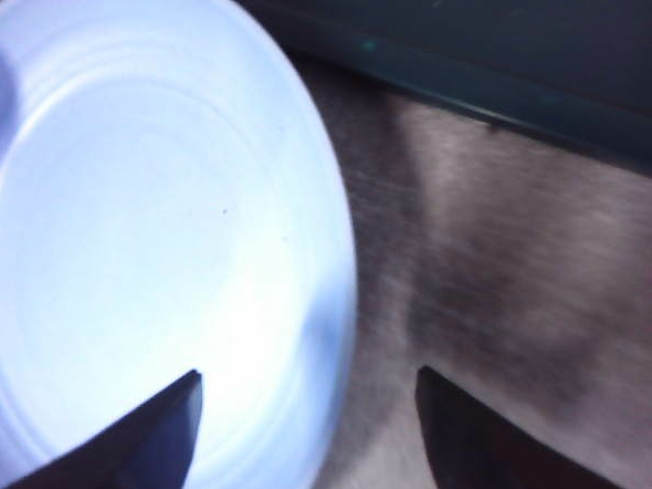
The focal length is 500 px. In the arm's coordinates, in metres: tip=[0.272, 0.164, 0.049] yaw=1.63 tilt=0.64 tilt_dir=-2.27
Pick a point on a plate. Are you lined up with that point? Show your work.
Plate: pixel (149, 216)
Going straight down, the gripper lands at: (328, 377)
Offset right in the picture ~ -0.069 m
Offset up in the picture ~ 0.047 m
Picture right, in the arm's axes = (cos(yaw), sin(yaw)) = (cos(1.63), sin(1.63)) = (-0.059, 0.998)
Picture up, in the arm's axes = (-sin(yaw), cos(yaw)) = (-0.998, -0.059)
Move = offset right * picture right + offset up * picture up = -0.069 * (-0.059, 0.998) + 0.047 * (-0.998, -0.059) = (-0.043, -0.072) m
New position = tip + move = (0.272, 0.164) + (-0.043, -0.072) = (0.229, 0.092) m
Length of the move = sqrt((-0.043)**2 + (-0.072)**2) = 0.084 m
Lined up (within 0.02 m)? 0.084 >= 0.02, so no
